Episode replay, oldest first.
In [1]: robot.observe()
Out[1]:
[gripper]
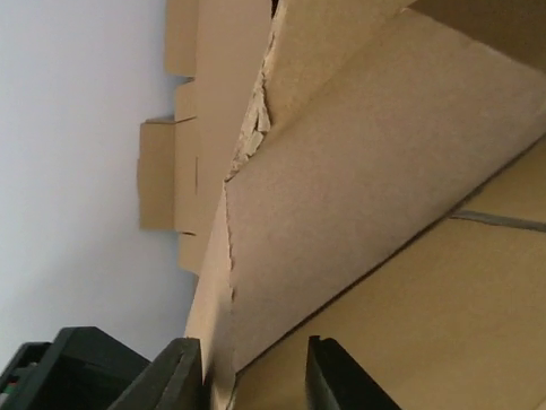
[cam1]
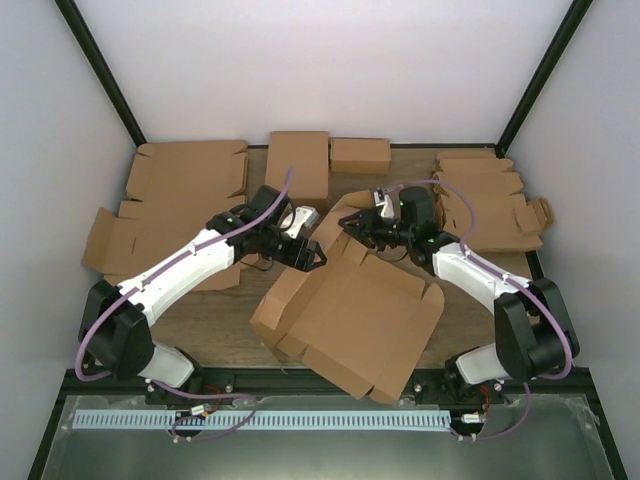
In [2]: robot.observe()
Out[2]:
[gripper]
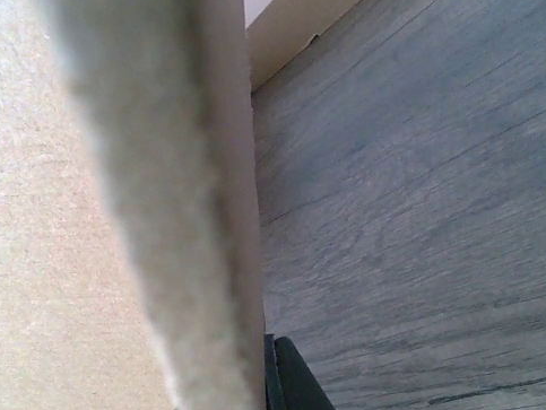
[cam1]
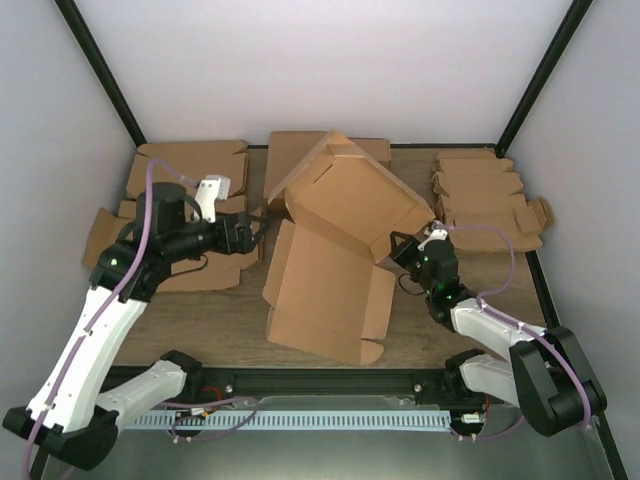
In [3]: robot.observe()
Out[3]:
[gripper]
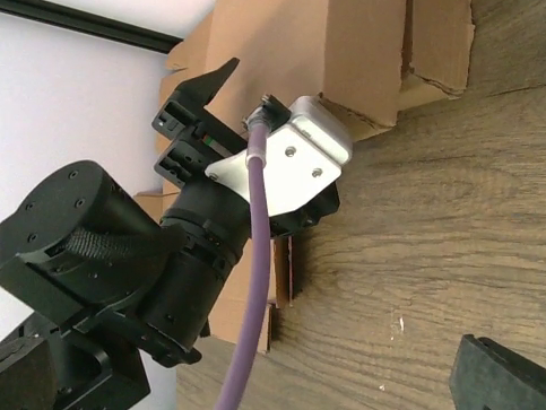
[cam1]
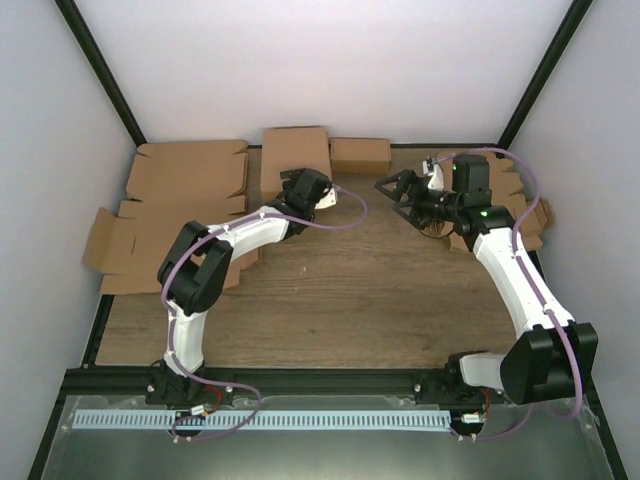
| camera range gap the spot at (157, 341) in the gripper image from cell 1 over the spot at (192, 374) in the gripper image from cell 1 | 68 cm |
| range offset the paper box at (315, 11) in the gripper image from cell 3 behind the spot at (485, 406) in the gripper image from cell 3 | 19 cm |
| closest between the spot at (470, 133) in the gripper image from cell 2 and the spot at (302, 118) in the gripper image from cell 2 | the spot at (470, 133) in the gripper image from cell 2 |
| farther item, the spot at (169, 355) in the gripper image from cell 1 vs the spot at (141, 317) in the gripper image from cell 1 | the spot at (141, 317) in the gripper image from cell 1 |
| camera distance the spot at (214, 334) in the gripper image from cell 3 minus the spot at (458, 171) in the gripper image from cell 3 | 30 cm |
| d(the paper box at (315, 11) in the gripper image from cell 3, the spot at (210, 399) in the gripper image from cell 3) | 59 cm |
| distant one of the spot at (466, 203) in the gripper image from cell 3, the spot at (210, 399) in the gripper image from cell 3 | the spot at (210, 399) in the gripper image from cell 3 |
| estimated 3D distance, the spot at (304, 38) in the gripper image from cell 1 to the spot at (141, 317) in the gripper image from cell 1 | 73 cm |
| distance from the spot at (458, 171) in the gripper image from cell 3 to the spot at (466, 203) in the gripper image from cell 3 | 3 cm |
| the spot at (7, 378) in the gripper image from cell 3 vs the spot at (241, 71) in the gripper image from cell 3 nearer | the spot at (7, 378) in the gripper image from cell 3 |
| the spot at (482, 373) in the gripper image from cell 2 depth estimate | 19 cm |
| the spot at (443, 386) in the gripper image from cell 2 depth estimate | 20 cm |
